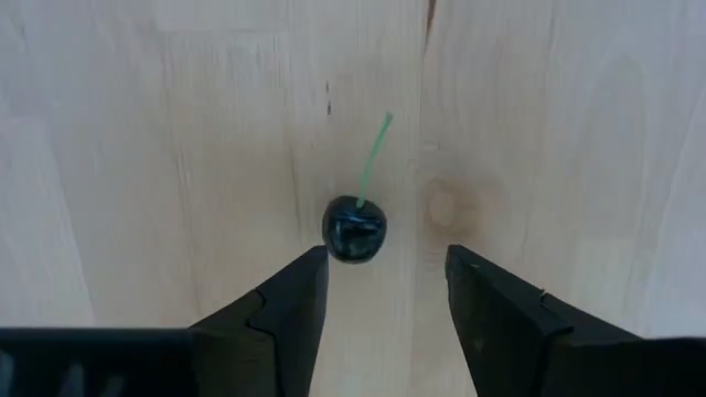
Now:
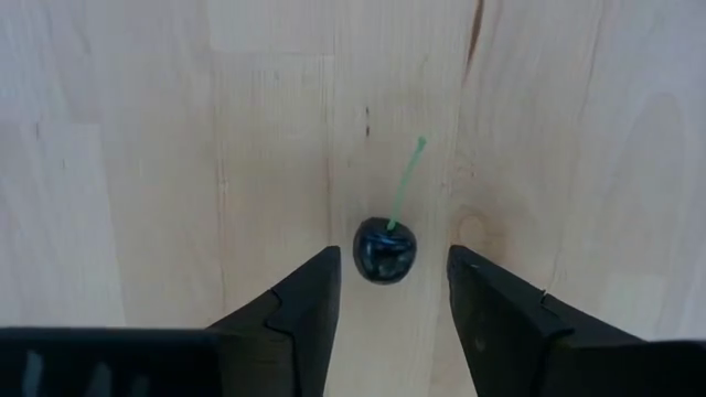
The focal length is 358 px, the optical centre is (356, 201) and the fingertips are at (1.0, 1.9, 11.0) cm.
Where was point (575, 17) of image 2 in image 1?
out of view
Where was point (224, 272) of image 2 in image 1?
[194, 266]
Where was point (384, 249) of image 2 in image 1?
[354, 228]
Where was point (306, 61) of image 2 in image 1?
[259, 38]
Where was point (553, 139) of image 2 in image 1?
[517, 109]
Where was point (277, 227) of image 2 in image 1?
[244, 215]
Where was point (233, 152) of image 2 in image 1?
[192, 139]
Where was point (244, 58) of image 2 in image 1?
[194, 39]
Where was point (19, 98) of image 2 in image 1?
out of view
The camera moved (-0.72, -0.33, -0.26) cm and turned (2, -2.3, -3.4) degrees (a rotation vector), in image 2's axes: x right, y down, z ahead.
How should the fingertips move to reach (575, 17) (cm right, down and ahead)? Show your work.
Match in image 1: out of view, so can't triangulate
Depth: about 13.2 cm
Right of the camera: about 8.2 cm
Down from the camera: about -6.9 cm
Offset = (right, down, depth) - fingertips = (8.2, -6.9, 13.2) - (1.0, 1.9, 11.0) = (7.2, -8.8, 2.2) cm
Between the fingers? no
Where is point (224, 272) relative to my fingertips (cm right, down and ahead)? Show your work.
Match in image 1: (194, 266)
Lens distortion: small
Corrected for the turn = (194, 266) rotated by (-2, 2.3, 3.4) degrees = (206, 269)
Shift in x = 206 - 224 = -18 px
Pixels from centre = 206 - 356 = -150 px
Depth = (focal length * move right - pixels from centre * move ahead) / shift = (358 * (-0.72) - (-150) * (-0.26)) / (-18) = (-257.76 - 39) / (-18) = -296.76 / (-18) = 16.5 cm
Right of the camera = (x - centre x) * depth / focal length = (224 - 356) * 16.5 / 358 = -6.1 cm
Down from the camera = (y - centre y) * depth / focal length = (272 - 201) * 16.5 / 358 = 3.3 cm
Offset = (right, down, depth) - fingertips = (-6.1, 3.3, 16.5) - (1.0, 1.9, 11.0) = (-7.1, 1.4, 5.5) cm
Between the fingers? no
